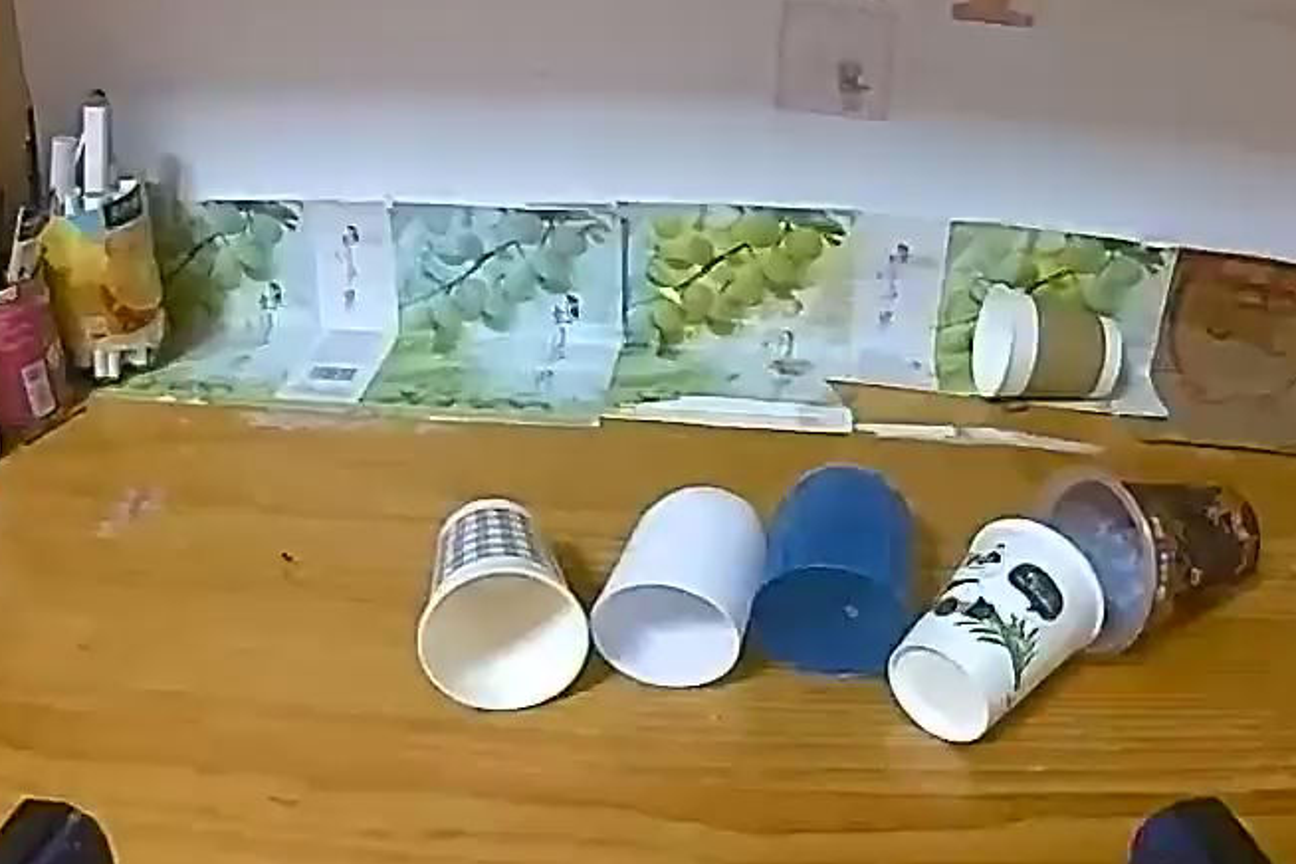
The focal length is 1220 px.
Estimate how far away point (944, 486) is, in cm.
67.9
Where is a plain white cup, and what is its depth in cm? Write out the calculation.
Pixel: (676, 601)
Edge pixels: (652, 685), (705, 486)
Apparent size = sqrt((705 - 652)^2 + (685 - 486)^2) = 206 px
True size: about 9.7 cm
Depth = focal length * true size / apparent size = 1220 * 9.7 / 206 = 57.4 cm
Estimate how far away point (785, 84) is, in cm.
72.0
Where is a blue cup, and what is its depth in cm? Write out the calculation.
Pixel: (829, 609)
Edge pixels: (765, 554), (915, 586)
Apparent size = sqrt((915 - 765)^2 + (586 - 554)^2) = 153 px
True size: about 6.8 cm
Depth = focal length * true size / apparent size = 1220 * 6.8 / 153 = 54.2 cm
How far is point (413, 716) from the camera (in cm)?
52.5
